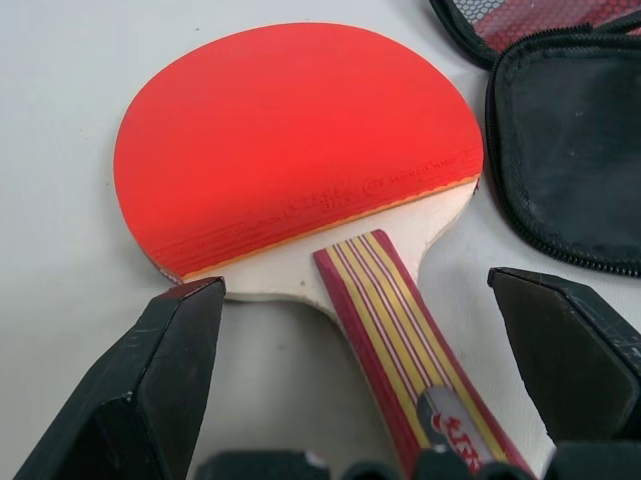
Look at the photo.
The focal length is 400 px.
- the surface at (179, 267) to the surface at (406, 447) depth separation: 3.4 cm.
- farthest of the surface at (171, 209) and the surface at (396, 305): The surface at (171, 209).
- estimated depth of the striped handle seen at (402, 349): 9.8 cm.
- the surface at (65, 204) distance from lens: 14.9 cm.
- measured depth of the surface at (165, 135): 15.1 cm.
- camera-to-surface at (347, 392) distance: 11.0 cm.
